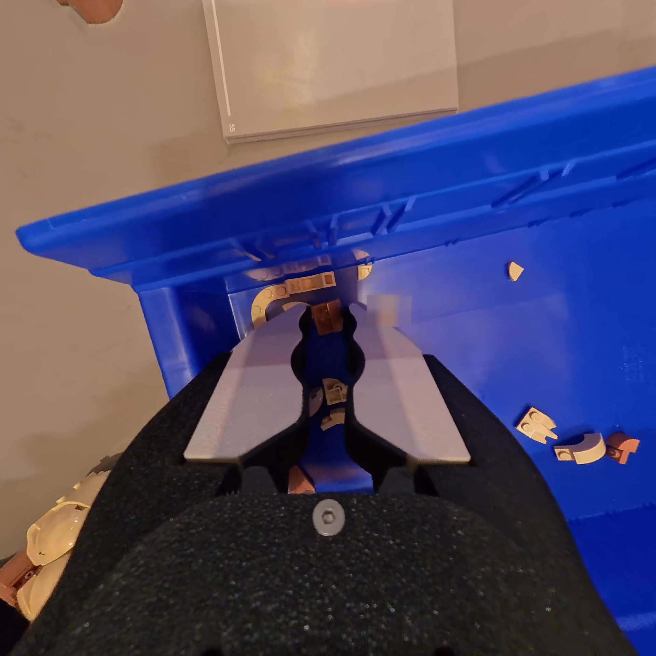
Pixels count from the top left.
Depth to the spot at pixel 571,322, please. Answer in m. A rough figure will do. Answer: approximately 0.16m
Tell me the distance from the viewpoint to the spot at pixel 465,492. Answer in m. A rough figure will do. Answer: approximately 0.06m
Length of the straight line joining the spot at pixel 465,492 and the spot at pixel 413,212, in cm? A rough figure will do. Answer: approximately 8cm
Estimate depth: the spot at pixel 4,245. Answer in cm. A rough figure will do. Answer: approximately 16cm
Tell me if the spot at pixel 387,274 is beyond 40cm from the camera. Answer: no
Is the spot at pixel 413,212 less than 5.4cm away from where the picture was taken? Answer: no
